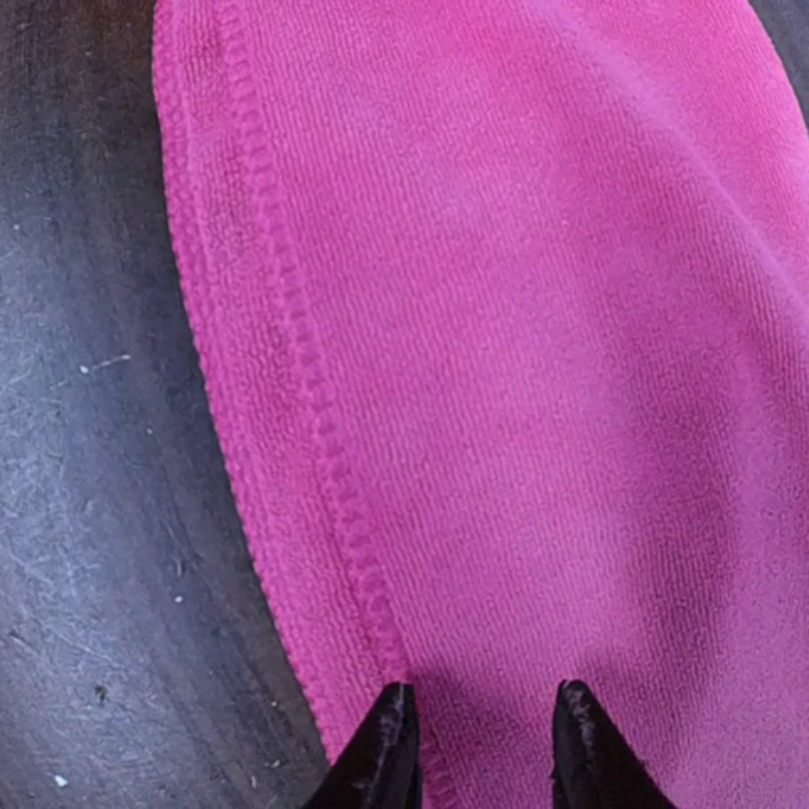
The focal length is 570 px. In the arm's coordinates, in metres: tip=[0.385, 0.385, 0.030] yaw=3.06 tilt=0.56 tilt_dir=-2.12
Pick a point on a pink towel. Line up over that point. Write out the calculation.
Pink towel: pixel (516, 282)
Spot straight below the gripper: (478, 693)
Error right in the image ≈ 0.008 m
Error up in the image ≈ 0.076 m
Image right, in the arm's axes = (cos(yaw), sin(yaw)) = (cos(3.06), sin(3.06)) = (-0.997, 0.082)
Image up, in the arm's axes = (-sin(yaw), cos(yaw)) = (-0.082, -0.997)
Move = error right × image right + error up × image up = 0.008 × (-0.997, 0.082) + 0.076 × (-0.082, -0.997) = (-0.014, -0.075) m
Target = tip + move = (0.385, 0.385) + (-0.014, -0.075) = (0.371, 0.310) m
Distance to move = √((-0.014)² + (-0.075)²) = 0.076 m
Lined up already (within 0.02 m)? 0.076 ≥ 0.02, so no
